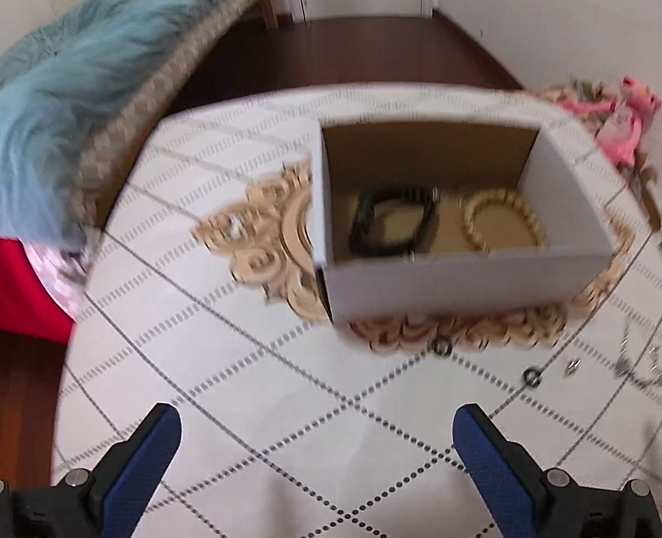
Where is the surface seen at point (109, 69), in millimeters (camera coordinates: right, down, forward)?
(-345, -337, 386)

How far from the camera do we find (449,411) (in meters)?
0.178

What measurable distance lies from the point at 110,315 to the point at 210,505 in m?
0.170

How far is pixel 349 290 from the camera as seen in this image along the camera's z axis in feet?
0.574

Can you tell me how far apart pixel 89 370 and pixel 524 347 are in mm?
322

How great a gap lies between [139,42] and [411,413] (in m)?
0.711

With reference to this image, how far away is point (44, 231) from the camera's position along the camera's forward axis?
287mm

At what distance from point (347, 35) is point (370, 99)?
1699 millimetres

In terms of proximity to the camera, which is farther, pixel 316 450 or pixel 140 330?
pixel 140 330

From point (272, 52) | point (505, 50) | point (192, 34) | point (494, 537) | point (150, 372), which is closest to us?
point (494, 537)

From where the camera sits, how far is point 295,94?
378 mm

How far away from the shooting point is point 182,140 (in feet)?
1.158

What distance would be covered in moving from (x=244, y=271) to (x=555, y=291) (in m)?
0.219

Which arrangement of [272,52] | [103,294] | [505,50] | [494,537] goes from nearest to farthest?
1. [494,537]
2. [103,294]
3. [505,50]
4. [272,52]

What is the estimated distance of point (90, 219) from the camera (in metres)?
0.384

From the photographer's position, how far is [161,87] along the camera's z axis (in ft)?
1.763

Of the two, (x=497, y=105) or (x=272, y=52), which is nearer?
(x=497, y=105)

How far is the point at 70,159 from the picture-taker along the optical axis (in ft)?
1.040

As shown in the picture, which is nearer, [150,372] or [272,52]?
[150,372]

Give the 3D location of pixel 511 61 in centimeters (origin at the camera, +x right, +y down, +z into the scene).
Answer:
(77.1, -91.1, 109.4)

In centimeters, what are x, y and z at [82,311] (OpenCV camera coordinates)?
(-21.8, 3.1, 23.8)

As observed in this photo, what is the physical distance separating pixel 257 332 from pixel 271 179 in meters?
0.146

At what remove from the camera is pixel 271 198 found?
11.05 inches
